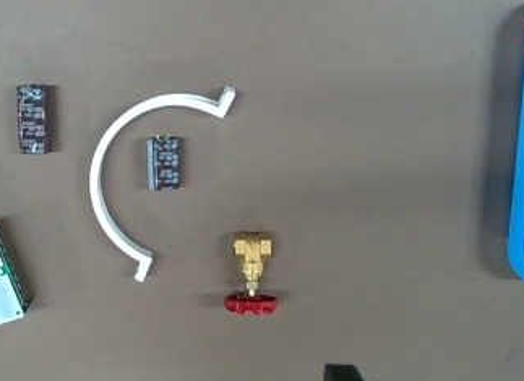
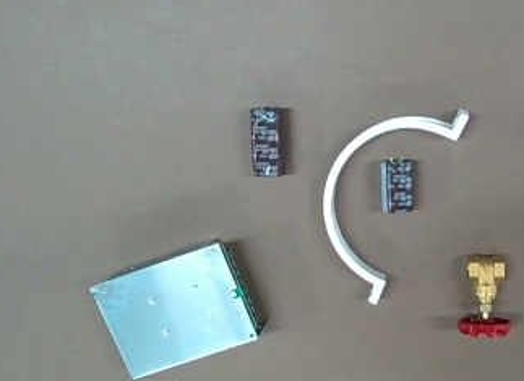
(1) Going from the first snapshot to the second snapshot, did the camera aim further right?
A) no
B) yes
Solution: A)
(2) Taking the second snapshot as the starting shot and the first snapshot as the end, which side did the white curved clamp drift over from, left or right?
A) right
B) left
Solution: A)
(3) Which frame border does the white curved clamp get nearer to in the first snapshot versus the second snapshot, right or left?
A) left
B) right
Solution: A)
